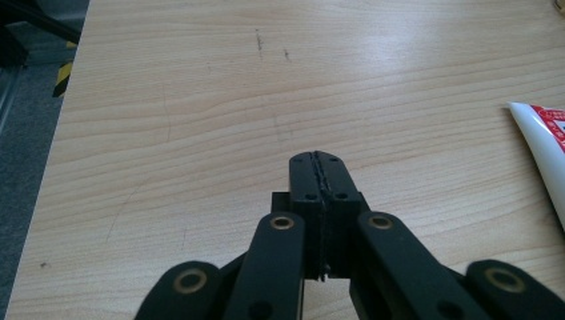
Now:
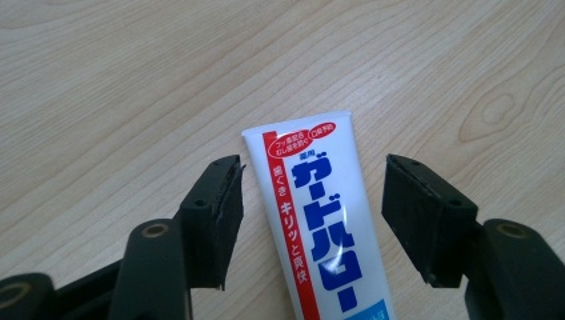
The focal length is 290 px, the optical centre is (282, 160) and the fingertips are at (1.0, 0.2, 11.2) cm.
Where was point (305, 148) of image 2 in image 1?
out of view
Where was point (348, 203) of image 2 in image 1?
out of view
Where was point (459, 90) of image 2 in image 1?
out of view
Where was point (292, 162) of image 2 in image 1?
[562, 124]
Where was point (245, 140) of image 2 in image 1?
[512, 106]
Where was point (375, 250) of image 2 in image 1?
out of view
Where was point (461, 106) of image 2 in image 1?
out of view
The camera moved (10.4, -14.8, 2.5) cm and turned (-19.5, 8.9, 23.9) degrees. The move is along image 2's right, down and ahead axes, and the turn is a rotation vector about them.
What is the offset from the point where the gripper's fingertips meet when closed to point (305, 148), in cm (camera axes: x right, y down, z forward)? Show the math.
Match in image 1: out of view, so can't triangulate
Depth by eye: about 15.0 cm
Right of the camera = (x - centre x) * depth / focal length = (305 - 282) * 15.0 / 290 = 1.2 cm
Down from the camera = (y - centre y) * depth / focal length = (148 - 160) * 15.0 / 290 = -0.6 cm
From the fingertips = (right, down, depth) - fingertips = (1.2, -0.6, 15.0) - (1.0, 0.2, 11.2) = (0.2, -0.8, 3.8) cm
Would closing now pinch that exact spot? no
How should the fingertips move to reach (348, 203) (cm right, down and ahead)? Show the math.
Match in image 1: out of view, so can't triangulate
Depth by eye: about 13.6 cm
Right of the camera = (x - centre x) * depth / focal length = (348 - 282) * 13.6 / 290 = 3.1 cm
Down from the camera = (y - centre y) * depth / focal length = (203 - 160) * 13.6 / 290 = 2.0 cm
From the fingertips = (right, down, depth) - fingertips = (3.1, 2.0, 13.6) - (1.0, 0.2, 11.2) = (2.1, 1.8, 2.4) cm
Would closing now pinch that exact spot? no
